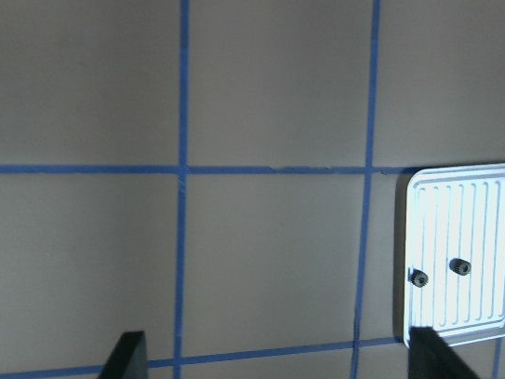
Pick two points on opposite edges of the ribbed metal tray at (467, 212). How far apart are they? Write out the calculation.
Physical size ≈ 25.6 cm
Edges: (465, 343), (468, 166)
Apparent size = √((468 − 465)² + (343 − 166)²) = 177 px
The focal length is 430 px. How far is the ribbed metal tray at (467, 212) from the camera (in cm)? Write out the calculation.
Depth = focal length × physical size / apparent size = 430 × 25.6 / 177 = 62.2 cm
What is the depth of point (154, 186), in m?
0.499
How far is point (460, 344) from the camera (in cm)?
61.6
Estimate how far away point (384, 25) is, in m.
0.535
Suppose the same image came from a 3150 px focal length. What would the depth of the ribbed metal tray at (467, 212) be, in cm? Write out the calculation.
Depth = focal length × physical size / apparent size = 3150 × 25.6 / 177 = 455.6 cm
